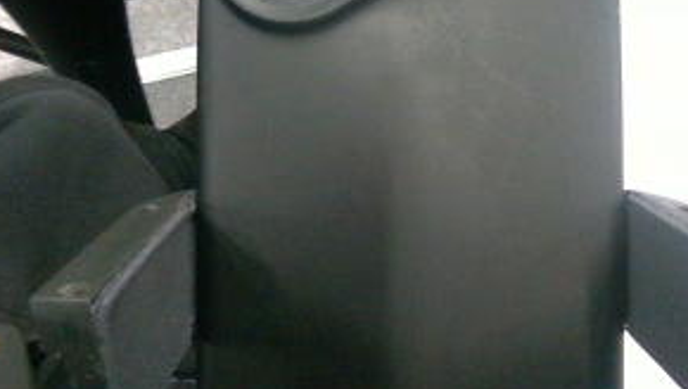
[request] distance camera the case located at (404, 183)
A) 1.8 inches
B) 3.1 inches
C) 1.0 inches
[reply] B)
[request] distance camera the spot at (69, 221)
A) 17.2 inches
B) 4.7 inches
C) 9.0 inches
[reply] C)
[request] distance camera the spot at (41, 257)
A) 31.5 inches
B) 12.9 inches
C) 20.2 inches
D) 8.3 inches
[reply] D)
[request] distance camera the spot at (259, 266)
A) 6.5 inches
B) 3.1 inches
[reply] B)
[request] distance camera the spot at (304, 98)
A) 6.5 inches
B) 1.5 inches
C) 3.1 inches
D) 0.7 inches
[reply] C)
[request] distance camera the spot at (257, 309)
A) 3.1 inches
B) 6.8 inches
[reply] A)
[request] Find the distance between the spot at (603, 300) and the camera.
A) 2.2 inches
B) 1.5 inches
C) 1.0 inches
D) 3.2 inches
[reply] D)
